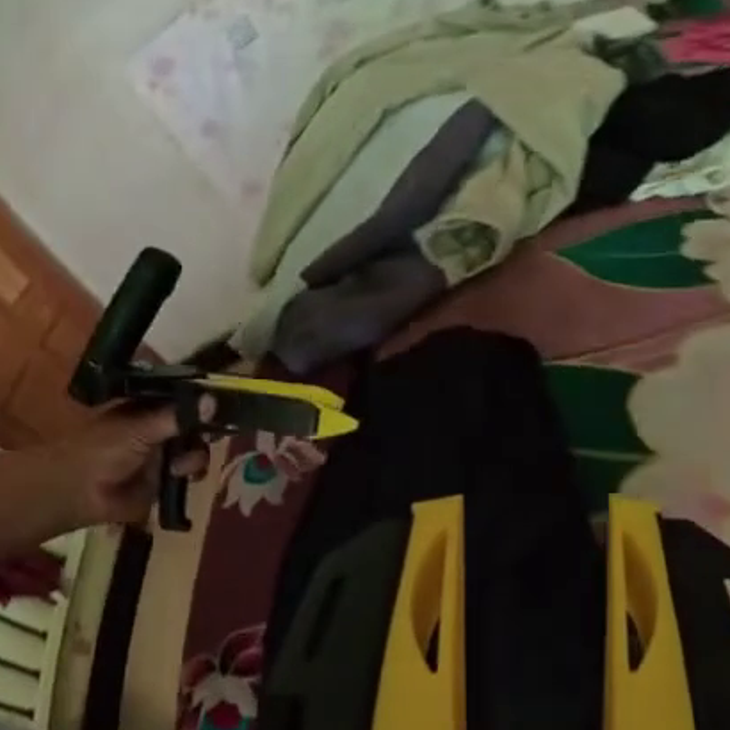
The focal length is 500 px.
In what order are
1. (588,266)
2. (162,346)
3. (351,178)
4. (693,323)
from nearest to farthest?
(693,323), (588,266), (351,178), (162,346)

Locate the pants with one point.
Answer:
(470, 422)

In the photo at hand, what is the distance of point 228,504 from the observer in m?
0.525

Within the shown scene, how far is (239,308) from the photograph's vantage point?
2309 millimetres

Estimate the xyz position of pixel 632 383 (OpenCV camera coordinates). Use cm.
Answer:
(20.6, 0.7, 35.6)

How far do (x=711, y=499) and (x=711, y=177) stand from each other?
419 millimetres

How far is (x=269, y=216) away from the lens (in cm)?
67.6

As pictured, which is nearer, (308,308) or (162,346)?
(308,308)

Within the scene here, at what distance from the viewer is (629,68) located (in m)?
0.641

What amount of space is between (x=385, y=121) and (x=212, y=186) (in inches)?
62.29

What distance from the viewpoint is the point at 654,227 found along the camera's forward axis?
47.9 centimetres

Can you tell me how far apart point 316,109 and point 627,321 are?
2.130ft

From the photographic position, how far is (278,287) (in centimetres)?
59.7

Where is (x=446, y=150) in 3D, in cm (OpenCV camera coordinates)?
(8.0, -25.3, 57.6)

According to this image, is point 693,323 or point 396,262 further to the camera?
point 396,262

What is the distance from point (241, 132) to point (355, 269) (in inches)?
61.91

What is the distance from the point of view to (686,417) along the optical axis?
0.310 m

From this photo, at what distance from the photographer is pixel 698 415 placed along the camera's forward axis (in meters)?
0.305
